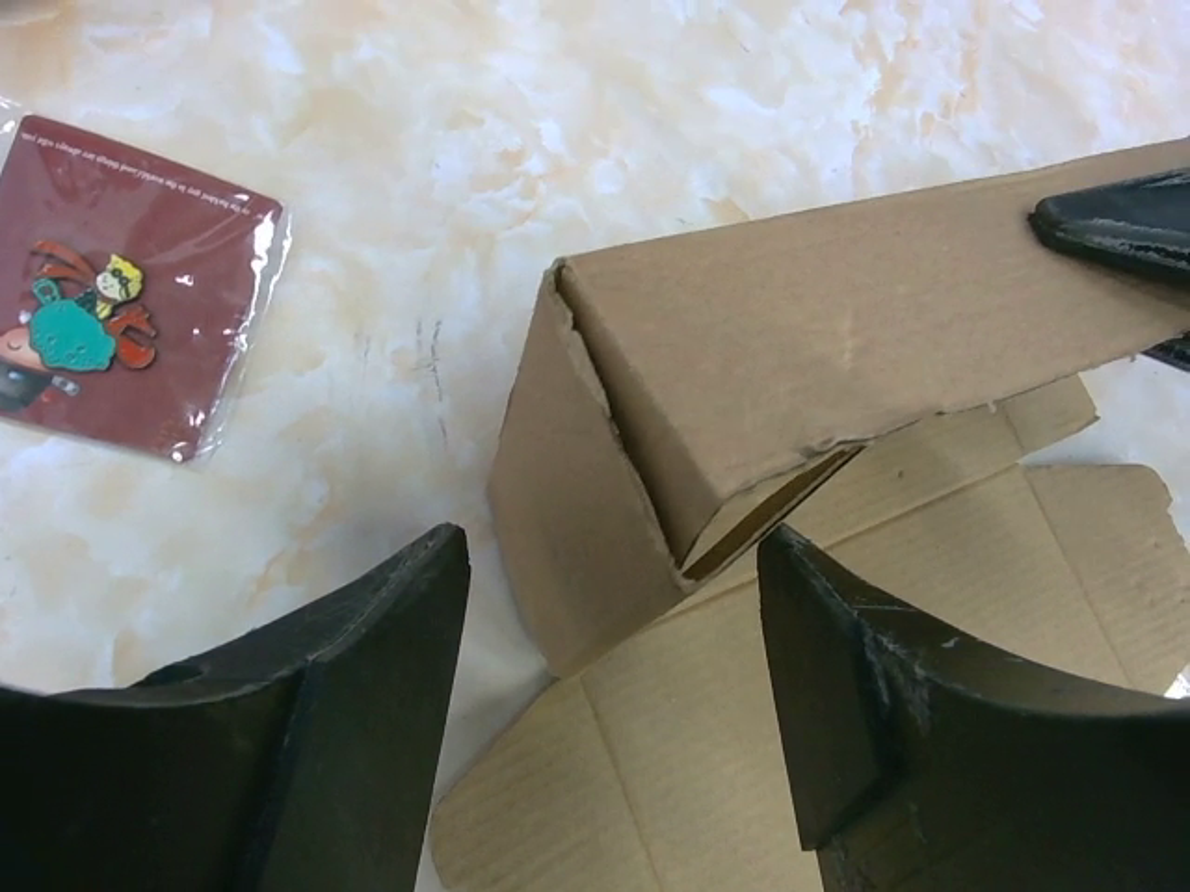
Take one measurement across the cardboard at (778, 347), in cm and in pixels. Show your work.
Real size ≈ 17.0 cm
Endpoints: (493, 508), (1136, 148)
Apparent size = sqrt((1136 - 493)^2 + (508 - 148)^2) = 737 px
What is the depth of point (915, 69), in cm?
29.7
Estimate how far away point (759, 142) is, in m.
0.257
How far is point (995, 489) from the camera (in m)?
0.241
